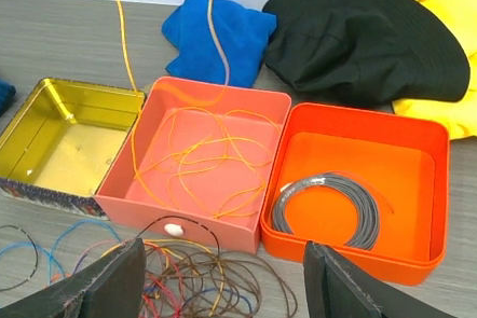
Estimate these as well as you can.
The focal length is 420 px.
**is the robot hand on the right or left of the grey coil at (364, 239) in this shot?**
Left

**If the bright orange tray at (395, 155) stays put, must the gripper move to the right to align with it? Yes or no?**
Yes

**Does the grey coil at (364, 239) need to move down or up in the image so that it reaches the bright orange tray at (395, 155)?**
Up

